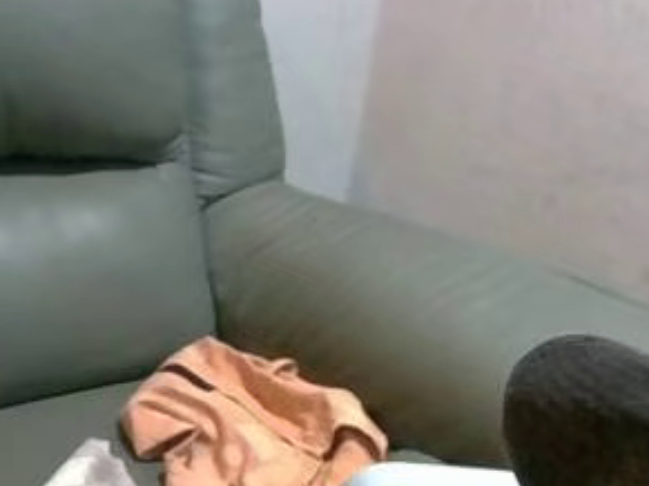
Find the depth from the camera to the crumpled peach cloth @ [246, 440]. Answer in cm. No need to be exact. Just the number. 84
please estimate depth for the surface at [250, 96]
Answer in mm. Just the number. 1181
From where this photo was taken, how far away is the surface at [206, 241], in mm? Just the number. 1103
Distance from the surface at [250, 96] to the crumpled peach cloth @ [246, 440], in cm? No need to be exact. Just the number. 50
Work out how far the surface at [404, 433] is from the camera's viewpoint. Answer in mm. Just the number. 896
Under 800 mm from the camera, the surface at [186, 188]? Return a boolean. False
